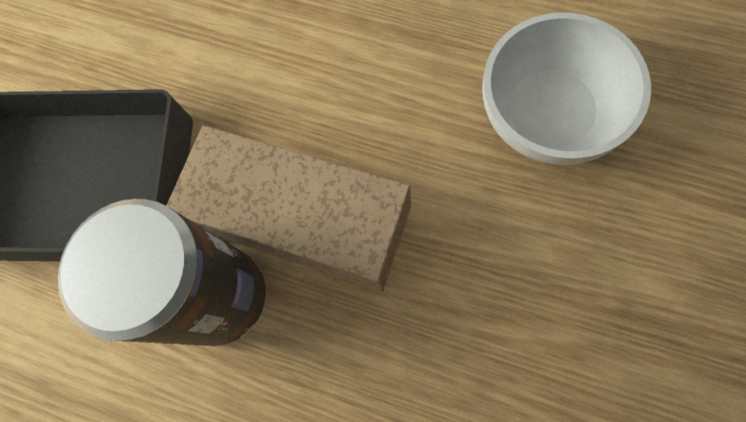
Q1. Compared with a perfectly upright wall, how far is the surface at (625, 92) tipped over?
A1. 24°.

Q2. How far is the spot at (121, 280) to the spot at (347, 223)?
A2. 126 mm.

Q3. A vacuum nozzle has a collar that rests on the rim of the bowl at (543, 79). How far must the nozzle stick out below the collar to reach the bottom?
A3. 35 mm.

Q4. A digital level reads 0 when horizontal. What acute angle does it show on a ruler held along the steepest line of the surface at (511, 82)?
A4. 40°.

